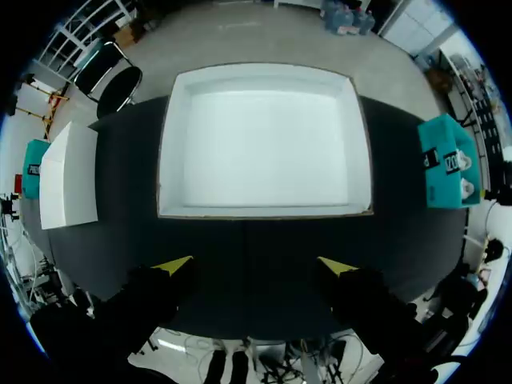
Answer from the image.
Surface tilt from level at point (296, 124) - 0 deg
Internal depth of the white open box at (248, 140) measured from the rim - 0.10 m
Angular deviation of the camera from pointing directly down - 2 deg
